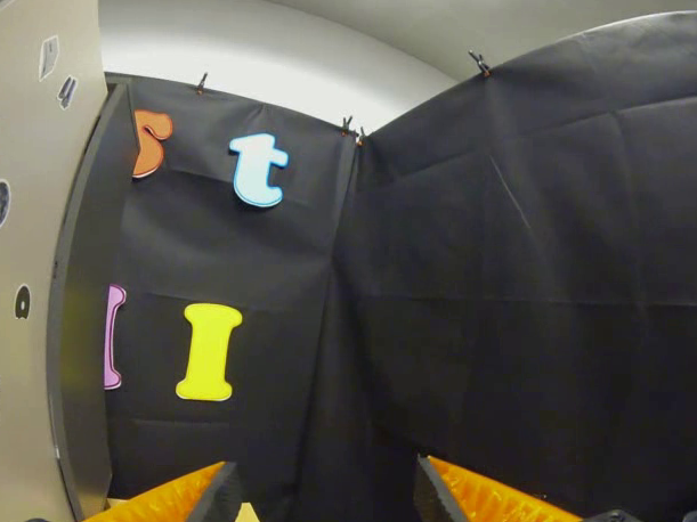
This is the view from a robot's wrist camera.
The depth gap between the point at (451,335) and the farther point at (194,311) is 18.2 cm.
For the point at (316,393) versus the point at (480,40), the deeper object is the point at (480,40).
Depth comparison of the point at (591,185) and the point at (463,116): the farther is the point at (463,116).
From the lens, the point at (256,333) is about 104.1 cm away.
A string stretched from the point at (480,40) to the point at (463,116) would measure 145.6 cm.
